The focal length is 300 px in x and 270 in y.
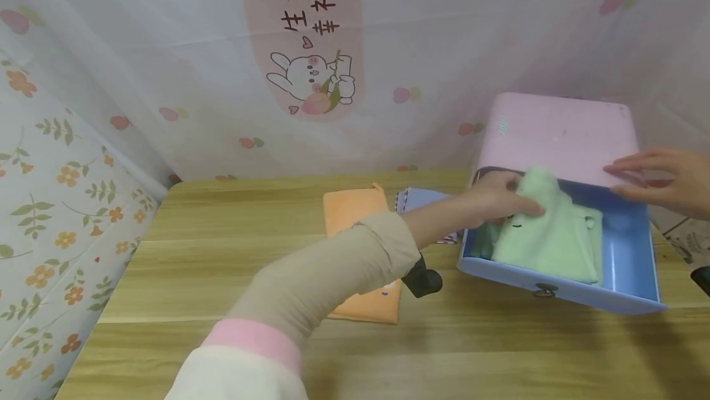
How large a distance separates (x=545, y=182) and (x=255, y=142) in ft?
1.65

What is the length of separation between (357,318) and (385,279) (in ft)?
0.86

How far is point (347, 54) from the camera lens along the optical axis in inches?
18.74

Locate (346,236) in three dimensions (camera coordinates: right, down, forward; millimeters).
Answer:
(-7, 33, 250)

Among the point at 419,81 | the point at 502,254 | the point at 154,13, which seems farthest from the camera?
the point at 419,81

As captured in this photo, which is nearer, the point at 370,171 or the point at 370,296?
the point at 370,296

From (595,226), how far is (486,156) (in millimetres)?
163

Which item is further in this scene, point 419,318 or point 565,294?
point 419,318

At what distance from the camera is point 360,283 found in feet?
0.81

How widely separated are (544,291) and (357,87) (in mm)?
438

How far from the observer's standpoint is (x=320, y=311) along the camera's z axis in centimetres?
22.8

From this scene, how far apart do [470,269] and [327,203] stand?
0.34 meters

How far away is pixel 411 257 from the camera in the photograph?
261 mm

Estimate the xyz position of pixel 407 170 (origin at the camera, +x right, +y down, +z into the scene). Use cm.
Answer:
(12.3, -7.6, 70.0)

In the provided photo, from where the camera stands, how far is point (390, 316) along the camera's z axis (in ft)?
1.59

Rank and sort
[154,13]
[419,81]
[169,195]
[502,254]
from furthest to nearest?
1. [169,195]
2. [419,81]
3. [154,13]
4. [502,254]

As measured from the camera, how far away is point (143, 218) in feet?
2.01

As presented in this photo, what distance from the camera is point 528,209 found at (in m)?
0.32

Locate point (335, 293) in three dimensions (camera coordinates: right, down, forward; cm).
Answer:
(-1.5, 7.9, 23.1)

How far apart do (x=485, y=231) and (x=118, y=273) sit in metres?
0.65

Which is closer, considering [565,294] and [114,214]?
[565,294]

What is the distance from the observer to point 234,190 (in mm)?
676

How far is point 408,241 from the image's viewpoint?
0.26 m
